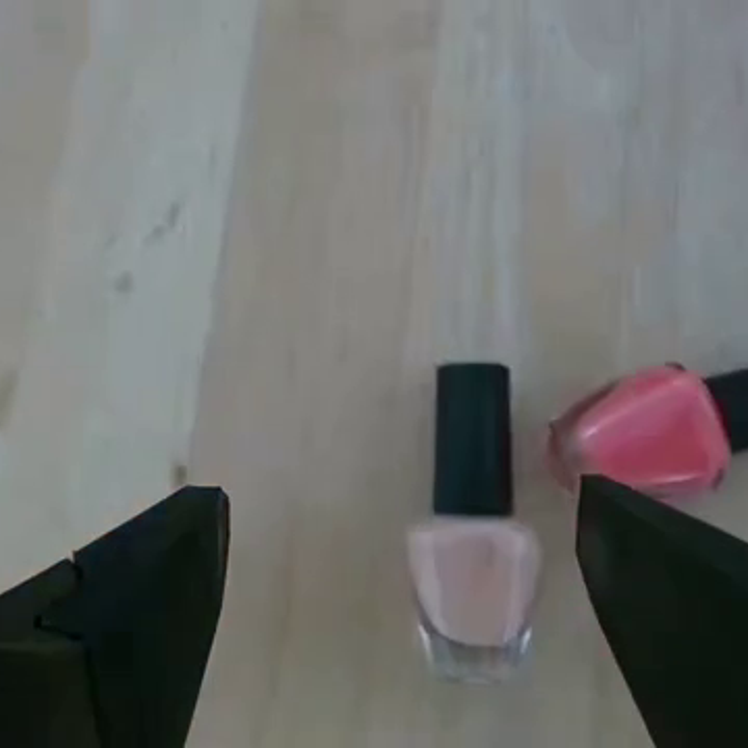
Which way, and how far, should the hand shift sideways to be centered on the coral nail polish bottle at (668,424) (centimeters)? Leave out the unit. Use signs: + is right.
+5.3
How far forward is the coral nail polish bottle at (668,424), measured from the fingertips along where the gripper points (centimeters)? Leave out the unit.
2.1
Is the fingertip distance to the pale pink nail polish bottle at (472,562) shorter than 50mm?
Yes.
